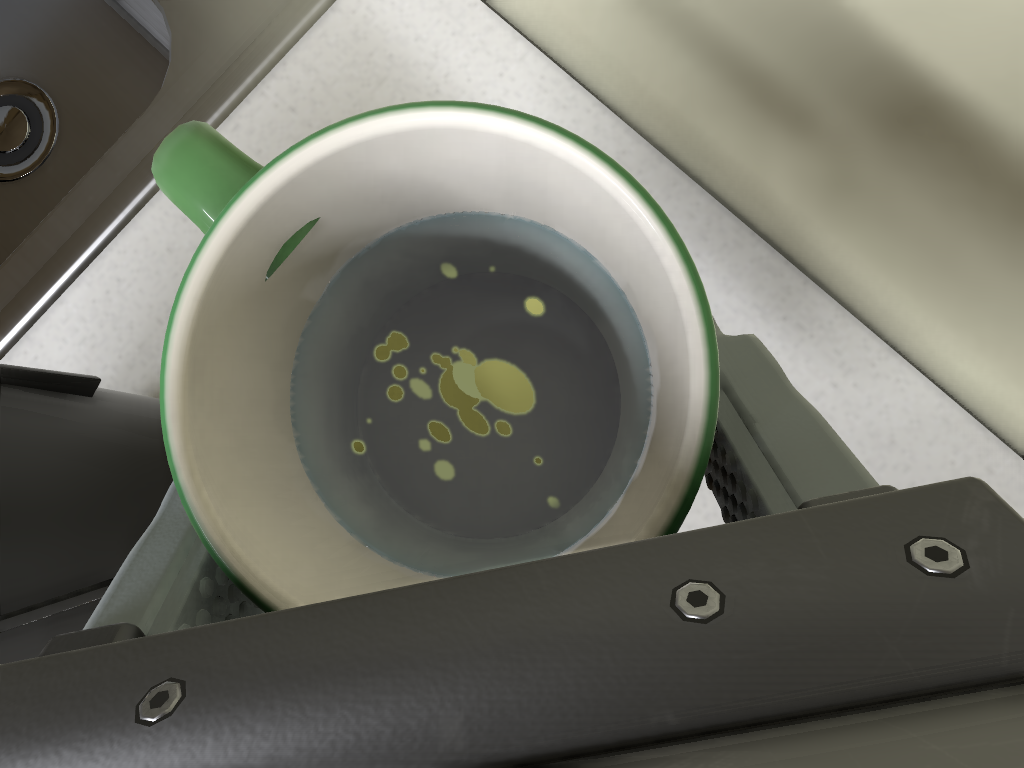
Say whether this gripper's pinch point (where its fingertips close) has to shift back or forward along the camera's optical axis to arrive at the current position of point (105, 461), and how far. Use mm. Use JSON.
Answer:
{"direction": "forward", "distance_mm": 65}

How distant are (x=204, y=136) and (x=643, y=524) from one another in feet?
0.308

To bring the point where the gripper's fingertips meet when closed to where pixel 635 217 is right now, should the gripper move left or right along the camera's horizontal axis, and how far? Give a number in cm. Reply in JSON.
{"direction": "right", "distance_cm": 2.5}

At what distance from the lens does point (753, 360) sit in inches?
4.33

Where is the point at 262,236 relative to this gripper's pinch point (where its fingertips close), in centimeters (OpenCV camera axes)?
(-3.0, -1.8, -5.1)

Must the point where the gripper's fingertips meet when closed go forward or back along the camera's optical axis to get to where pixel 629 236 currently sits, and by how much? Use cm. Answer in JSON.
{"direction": "back", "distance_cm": 5.4}

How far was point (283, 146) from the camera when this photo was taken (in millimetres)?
358

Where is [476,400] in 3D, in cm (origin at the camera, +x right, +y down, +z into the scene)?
(-0.7, 0.3, 12.4)

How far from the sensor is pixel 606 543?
0.338 feet

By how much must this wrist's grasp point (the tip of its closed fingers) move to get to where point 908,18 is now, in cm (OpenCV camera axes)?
(11.3, -9.2, 2.1)

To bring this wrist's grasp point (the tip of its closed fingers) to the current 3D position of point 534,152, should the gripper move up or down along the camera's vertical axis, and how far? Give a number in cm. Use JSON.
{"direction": "up", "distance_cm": 2.9}

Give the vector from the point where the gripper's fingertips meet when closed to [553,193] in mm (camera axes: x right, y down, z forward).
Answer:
(15, -26, -45)

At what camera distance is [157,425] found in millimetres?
267

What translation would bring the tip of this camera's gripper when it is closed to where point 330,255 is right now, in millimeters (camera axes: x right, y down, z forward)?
(-26, -19, -30)

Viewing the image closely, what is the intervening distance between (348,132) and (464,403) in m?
0.052

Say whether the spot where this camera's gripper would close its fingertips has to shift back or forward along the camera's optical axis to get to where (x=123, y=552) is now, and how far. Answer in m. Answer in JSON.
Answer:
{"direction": "forward", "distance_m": 0.057}

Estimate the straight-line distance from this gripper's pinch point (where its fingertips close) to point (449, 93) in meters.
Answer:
0.252

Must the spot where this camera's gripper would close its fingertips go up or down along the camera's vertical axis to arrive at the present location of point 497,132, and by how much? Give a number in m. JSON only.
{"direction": "up", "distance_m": 0.031}

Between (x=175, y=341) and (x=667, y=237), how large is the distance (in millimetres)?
71

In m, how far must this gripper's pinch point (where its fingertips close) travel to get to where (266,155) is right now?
0.269
